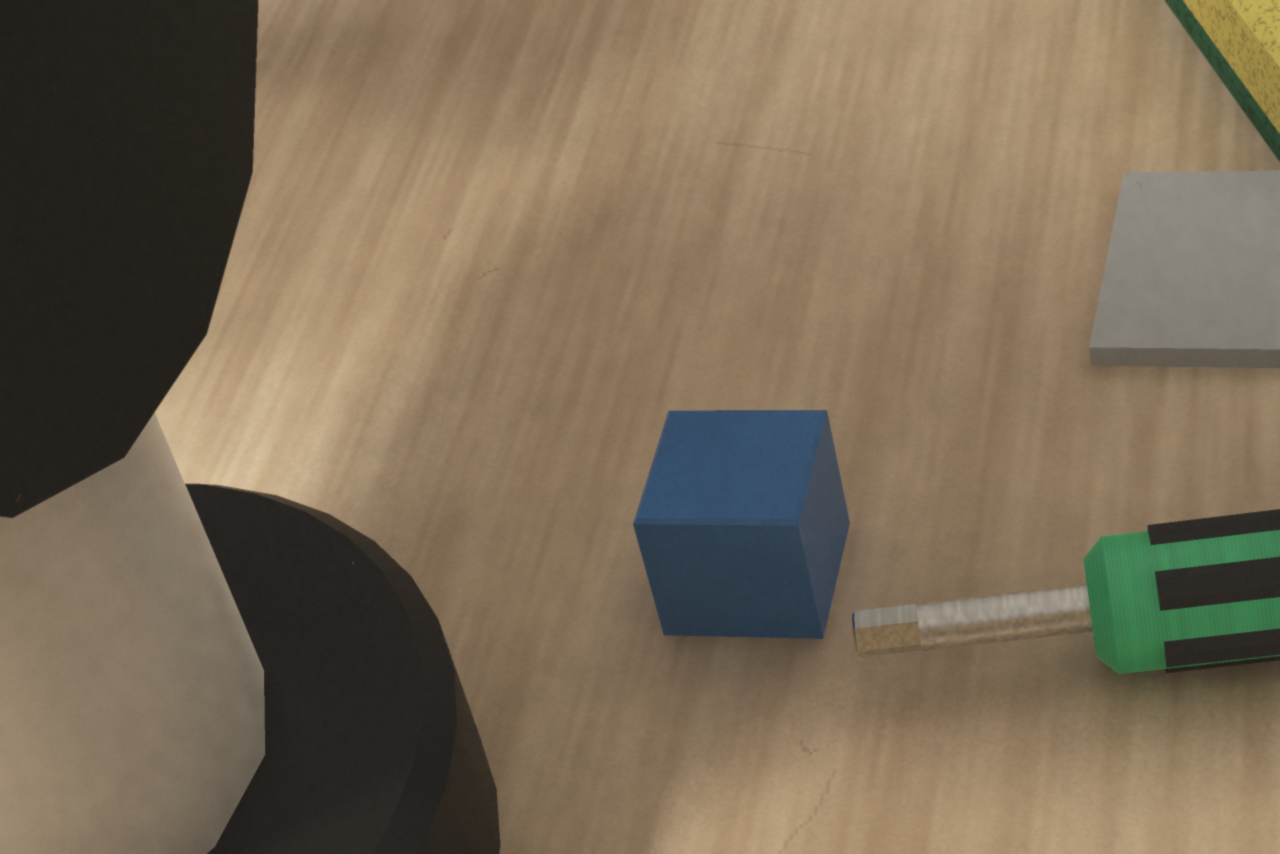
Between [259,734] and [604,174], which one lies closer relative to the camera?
[259,734]

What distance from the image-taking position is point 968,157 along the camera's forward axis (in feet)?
1.675

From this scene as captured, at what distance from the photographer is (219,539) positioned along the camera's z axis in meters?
0.415

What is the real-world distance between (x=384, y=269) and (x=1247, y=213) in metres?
0.166

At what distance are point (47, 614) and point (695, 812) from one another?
0.114 metres

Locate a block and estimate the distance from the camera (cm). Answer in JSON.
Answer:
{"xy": [743, 523], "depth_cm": 40.7}

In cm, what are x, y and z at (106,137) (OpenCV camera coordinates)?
(-6.0, -3.3, 30.0)

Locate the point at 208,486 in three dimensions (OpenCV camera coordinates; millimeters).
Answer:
(-69, 10, 426)

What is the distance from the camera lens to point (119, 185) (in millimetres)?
303

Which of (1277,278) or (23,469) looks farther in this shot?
(1277,278)

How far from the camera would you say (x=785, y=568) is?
41.2 centimetres

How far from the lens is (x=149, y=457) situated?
1.143 feet

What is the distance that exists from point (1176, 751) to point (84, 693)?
15.9 cm

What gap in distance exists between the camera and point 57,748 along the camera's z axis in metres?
0.339

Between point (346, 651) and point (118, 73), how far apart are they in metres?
0.117

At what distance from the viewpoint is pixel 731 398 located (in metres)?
0.471

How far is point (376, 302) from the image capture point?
0.514 m

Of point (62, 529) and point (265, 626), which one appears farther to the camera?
point (265, 626)
